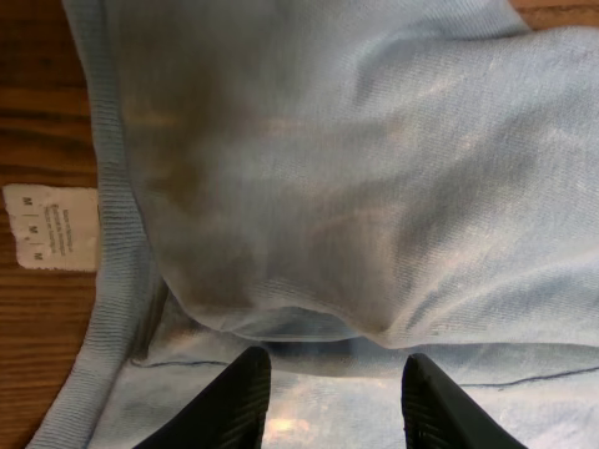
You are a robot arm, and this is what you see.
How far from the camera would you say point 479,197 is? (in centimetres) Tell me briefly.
From where the picture was taken, point 479,197 is about 11.3 cm away.
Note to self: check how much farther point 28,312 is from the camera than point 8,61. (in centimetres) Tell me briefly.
The extra depth of point 28,312 over point 8,61 is 3.1 cm.
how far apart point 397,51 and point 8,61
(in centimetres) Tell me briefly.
Straight-line distance, point 397,51 to point 8,61: 9.7 cm.
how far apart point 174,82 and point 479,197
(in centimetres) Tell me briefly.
The 3D distance between point 174,82 and point 479,197 comes to 8.9 cm.
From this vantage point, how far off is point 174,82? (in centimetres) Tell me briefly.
Looking through the camera, point 174,82 is about 10.8 cm away.
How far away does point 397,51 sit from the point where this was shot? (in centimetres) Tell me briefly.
The range from the camera to point 397,51 is 10.6 cm.
